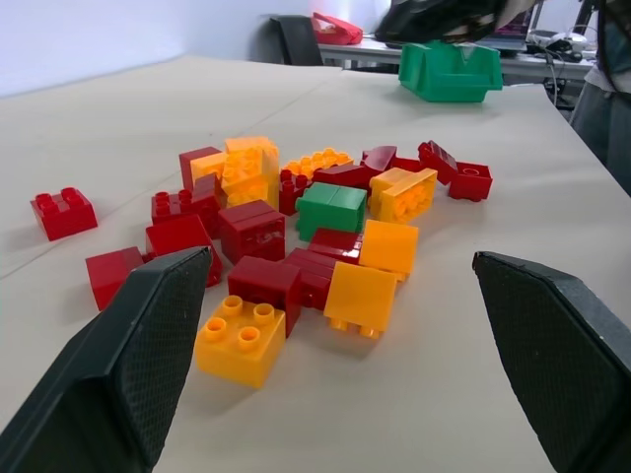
Could you estimate how much farther pixel (9, 240) is from the camera than pixel (369, 375)? [millimetres]

Approximately 85 mm.

Find out if pixel (403, 302) is farther than 90 mm from the camera

Yes

In three-dimensional space, how far apart are pixel (9, 240) and pixel (403, 302)? [millimetres]

I get 259 mm.

How far into the scene is pixel (569, 400), counting from the camera? [millimetres]

Maybe 66 mm.

Compute the depth of pixel (135, 440) in camera coordinates. [millimetres]

About 62 mm.

